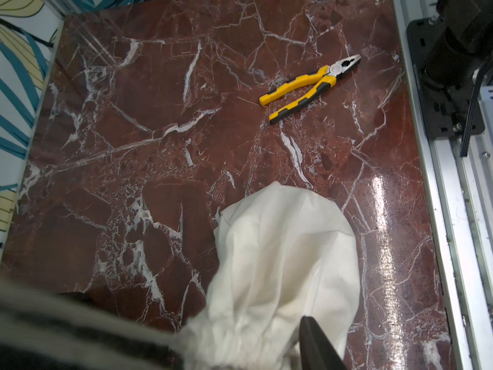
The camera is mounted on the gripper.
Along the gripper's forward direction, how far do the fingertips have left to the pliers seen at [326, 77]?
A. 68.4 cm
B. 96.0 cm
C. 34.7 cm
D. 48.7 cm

C

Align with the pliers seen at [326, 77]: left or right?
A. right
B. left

A

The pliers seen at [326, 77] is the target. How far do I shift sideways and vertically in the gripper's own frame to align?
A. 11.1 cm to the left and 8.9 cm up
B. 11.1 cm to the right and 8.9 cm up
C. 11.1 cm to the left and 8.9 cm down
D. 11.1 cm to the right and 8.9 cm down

B

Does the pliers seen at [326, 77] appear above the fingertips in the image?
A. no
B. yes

B

